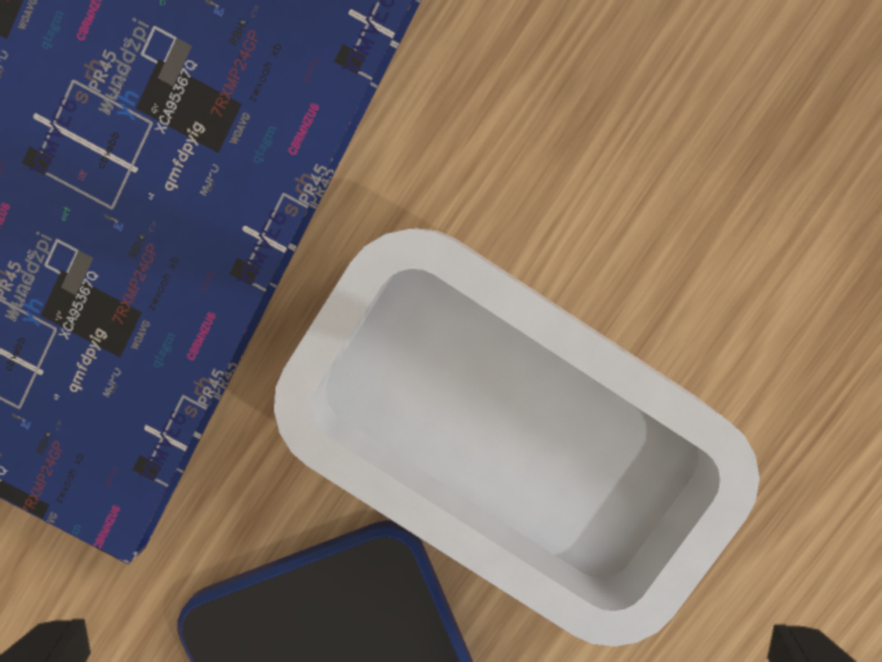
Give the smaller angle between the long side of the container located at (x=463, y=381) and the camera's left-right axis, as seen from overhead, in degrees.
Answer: 33°
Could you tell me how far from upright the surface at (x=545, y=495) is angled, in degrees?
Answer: 90°
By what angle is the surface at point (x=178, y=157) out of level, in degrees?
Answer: 0°
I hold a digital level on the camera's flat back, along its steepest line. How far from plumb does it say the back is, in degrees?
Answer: 82°
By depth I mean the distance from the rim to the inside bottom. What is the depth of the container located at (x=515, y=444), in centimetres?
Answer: 1.7 cm
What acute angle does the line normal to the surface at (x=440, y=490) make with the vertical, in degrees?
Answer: 89°
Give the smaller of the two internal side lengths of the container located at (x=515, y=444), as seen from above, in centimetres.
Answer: 4.4 cm
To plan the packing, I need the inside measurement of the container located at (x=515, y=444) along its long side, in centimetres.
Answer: 8.9 cm
